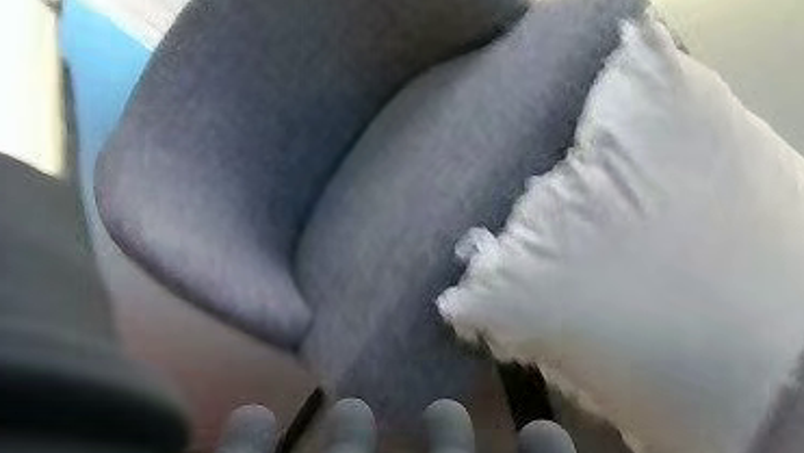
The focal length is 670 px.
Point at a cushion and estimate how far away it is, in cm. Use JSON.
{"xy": [666, 272], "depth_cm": 67.4}
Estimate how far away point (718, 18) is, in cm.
118.9
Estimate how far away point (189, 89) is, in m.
1.19
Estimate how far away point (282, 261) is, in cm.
110.0
